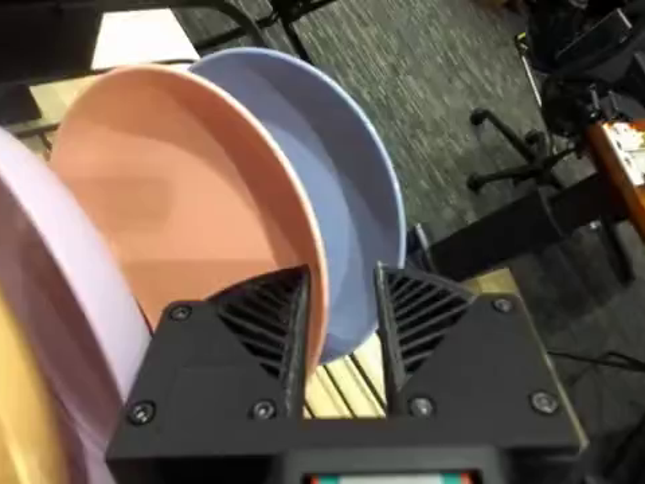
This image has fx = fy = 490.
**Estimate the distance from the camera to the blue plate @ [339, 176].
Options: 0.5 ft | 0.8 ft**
0.8 ft

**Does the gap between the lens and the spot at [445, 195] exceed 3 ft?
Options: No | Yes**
Yes

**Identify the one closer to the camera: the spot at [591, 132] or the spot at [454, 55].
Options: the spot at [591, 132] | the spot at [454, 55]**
the spot at [591, 132]

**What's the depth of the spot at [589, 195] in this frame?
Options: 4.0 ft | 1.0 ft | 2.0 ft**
4.0 ft

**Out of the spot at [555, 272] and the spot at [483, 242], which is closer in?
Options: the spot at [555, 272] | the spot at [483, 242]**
the spot at [483, 242]

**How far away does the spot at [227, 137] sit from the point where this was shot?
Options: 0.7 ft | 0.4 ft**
0.7 ft

